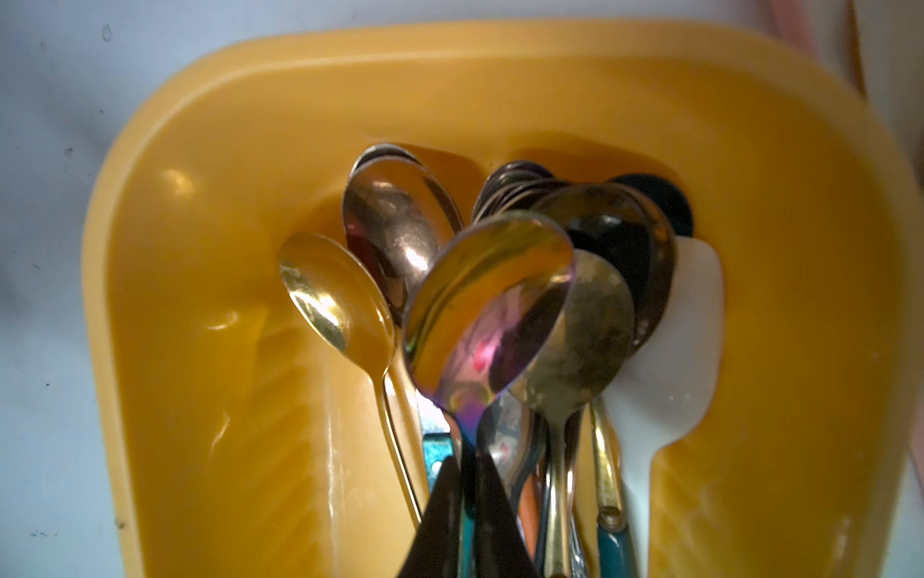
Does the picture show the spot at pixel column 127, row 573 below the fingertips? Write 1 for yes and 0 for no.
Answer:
1
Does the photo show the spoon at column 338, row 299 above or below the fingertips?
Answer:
above
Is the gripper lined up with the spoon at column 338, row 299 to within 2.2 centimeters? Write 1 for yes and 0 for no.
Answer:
0
